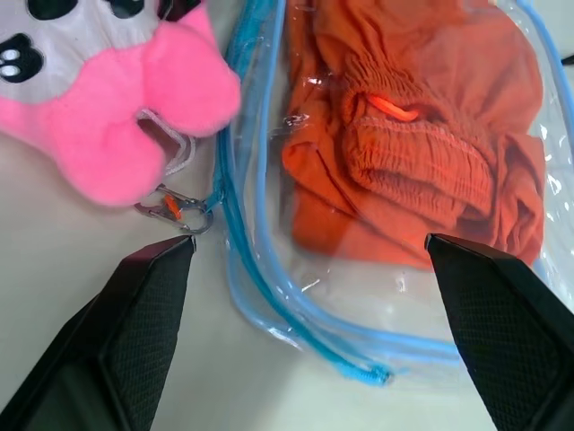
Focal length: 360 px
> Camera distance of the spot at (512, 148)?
0.179 m
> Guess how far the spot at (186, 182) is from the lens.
0.140 m
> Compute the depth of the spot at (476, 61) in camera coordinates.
0.200 m
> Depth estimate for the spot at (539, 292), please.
0.065 m
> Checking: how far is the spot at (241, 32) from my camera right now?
0.178 m
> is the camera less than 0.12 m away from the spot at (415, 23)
No
